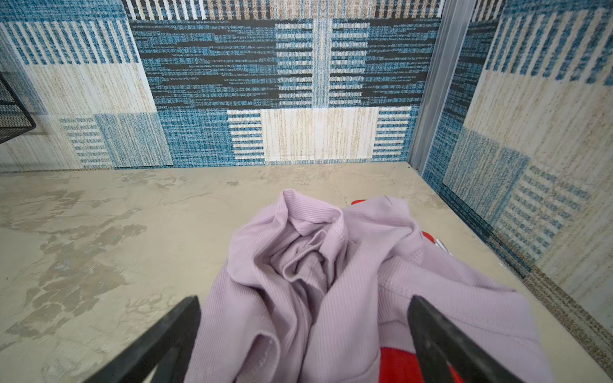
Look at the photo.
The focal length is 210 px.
- Would you say the lilac cloth seen at (331,265) sits under 0.36 meters away from the camera?
= Yes.
- Which of these is closer to the viewer: the red cloth seen at (397,364) or point (115,44)?
= red cloth seen at (397,364)
- Compute the norm of the vector from the lilac cloth seen at (331,265) to the red cloth seen at (397,364). (in metres)
= 0.063
